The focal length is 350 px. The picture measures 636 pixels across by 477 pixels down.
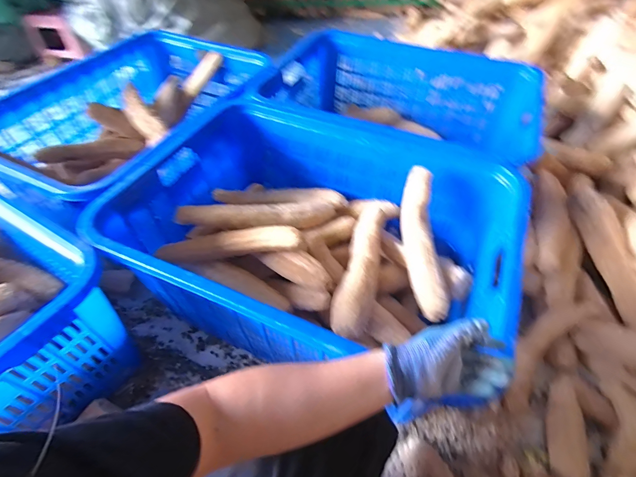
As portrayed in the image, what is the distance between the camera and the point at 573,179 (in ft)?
3.461

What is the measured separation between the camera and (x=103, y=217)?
73.3 cm

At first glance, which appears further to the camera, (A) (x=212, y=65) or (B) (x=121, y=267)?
(A) (x=212, y=65)

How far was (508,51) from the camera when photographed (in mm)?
1835

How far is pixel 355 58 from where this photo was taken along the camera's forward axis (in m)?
1.370

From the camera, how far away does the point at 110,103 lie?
131.3cm

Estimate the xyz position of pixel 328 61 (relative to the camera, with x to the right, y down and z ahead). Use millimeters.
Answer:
(41, -683, 1340)

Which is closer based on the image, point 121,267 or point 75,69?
point 121,267

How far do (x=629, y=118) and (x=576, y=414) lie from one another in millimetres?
979

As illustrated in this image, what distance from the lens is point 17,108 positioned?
1056mm

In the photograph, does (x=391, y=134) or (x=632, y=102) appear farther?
(x=632, y=102)

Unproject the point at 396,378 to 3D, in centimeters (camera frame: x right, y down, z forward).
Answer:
(8.4, 15.2, 37.5)

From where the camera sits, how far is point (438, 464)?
0.663m

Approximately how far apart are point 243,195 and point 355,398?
776mm

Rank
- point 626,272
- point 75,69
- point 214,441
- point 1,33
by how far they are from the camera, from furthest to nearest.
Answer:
point 1,33
point 75,69
point 626,272
point 214,441

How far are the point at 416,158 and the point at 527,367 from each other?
575 millimetres

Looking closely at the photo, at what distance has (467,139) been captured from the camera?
1.371m

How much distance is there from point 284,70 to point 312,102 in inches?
7.74

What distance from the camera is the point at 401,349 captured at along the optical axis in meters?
0.393

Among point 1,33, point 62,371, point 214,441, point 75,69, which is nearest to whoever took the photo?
point 214,441

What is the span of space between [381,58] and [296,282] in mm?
1046

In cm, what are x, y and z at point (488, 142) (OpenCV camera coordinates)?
(65.7, -37.1, 133.7)

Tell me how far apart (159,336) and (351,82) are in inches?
45.53
